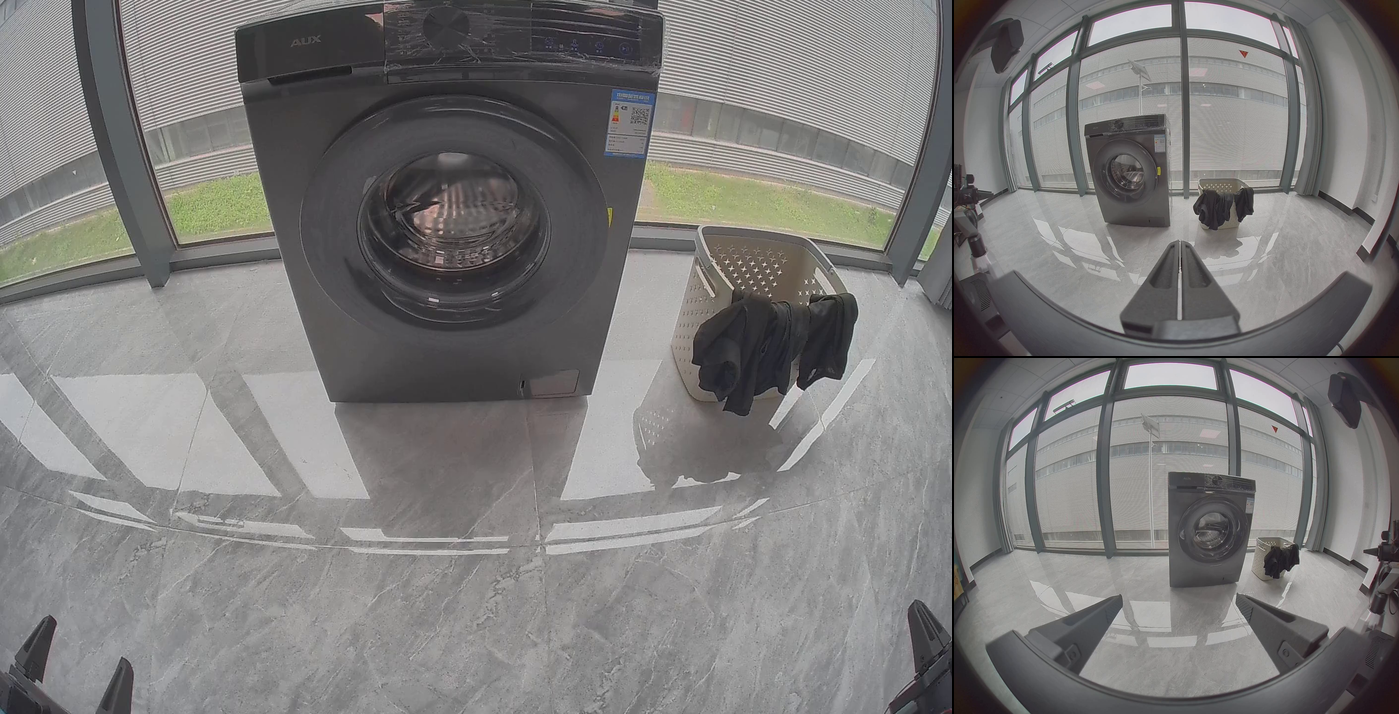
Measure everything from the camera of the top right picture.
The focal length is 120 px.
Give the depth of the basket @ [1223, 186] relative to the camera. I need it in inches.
39.7 in
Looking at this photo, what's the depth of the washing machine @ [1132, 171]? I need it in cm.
85.8 cm
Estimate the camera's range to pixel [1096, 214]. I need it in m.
1.065 m
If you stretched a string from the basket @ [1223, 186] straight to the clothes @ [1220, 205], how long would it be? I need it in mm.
315 mm
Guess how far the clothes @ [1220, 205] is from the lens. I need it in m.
0.742 m
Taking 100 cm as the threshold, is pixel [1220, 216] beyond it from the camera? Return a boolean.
false
